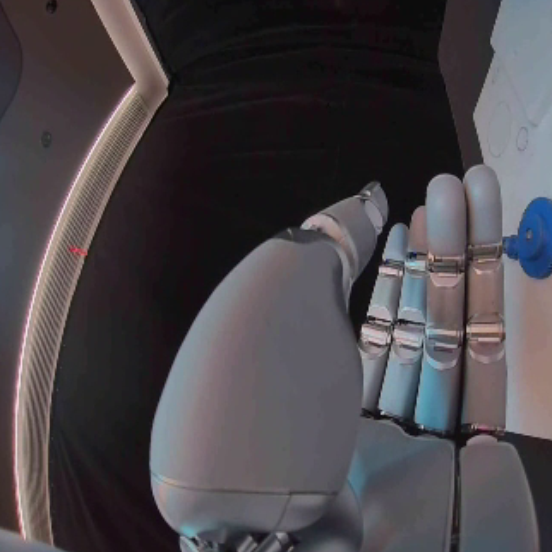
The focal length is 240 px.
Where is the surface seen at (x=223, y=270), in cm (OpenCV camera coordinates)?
(-17.7, -1.7, 78.6)

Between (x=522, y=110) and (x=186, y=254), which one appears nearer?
(x=522, y=110)

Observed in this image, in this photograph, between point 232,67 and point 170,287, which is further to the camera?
point 232,67

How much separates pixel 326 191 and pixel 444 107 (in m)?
0.58

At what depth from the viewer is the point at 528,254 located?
0.12 metres

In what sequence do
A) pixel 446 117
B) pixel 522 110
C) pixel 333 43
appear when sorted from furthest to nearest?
pixel 333 43 → pixel 446 117 → pixel 522 110

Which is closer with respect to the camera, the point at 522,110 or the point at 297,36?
the point at 522,110

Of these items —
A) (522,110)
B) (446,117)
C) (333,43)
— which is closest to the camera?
(522,110)

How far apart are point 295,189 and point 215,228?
31.7cm

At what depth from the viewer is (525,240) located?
0.12m

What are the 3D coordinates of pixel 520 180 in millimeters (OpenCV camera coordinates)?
(246, -84, 142)

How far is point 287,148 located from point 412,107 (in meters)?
0.51

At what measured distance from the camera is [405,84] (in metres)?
0.75

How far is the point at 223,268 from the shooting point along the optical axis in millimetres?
789

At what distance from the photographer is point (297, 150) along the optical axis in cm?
82.7

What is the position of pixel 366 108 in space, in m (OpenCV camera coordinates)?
(0.328, -0.533, 0.774)

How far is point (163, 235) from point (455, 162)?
1151 millimetres

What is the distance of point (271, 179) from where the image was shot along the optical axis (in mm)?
829

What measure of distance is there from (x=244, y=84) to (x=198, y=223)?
66.6 centimetres

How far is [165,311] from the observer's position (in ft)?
2.75

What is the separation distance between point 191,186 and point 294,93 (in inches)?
21.93

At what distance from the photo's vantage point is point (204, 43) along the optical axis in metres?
1.18

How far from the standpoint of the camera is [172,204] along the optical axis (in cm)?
99.2
